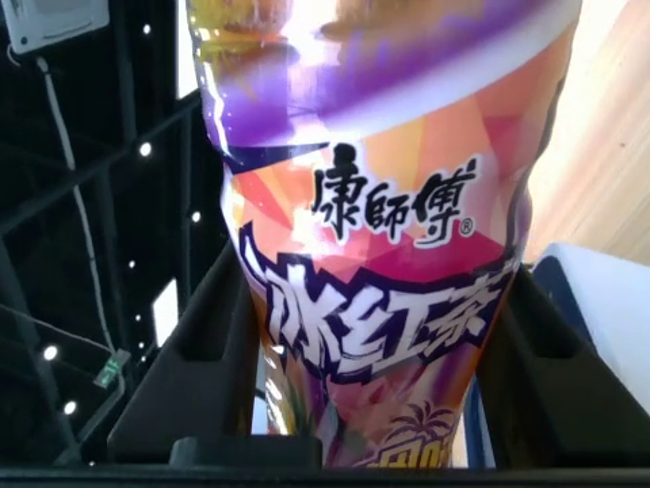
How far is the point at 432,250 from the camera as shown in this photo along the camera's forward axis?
0.232 ft

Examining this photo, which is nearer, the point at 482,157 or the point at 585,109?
the point at 482,157

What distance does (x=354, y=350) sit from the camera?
82 mm

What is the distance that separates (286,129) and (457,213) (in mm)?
29

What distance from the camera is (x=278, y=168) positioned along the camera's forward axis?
0.223 feet

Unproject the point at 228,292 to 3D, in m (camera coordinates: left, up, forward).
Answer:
(0.021, -0.010, 0.097)

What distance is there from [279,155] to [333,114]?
0.011 metres

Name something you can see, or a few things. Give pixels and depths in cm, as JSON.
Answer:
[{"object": "bottle", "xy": [370, 244], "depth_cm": 7.0}]

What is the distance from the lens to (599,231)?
0.304 meters

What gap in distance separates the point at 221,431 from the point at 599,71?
0.460 meters

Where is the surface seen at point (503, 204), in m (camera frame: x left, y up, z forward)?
(-0.028, 0.006, 0.070)

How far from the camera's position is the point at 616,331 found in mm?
132

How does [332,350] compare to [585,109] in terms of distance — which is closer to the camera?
[332,350]

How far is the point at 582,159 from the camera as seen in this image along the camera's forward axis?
369 mm

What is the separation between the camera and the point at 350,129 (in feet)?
0.202

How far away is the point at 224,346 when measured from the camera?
0.281ft

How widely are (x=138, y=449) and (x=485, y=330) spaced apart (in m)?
0.064

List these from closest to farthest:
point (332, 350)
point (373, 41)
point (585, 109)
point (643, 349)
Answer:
1. point (373, 41)
2. point (332, 350)
3. point (643, 349)
4. point (585, 109)
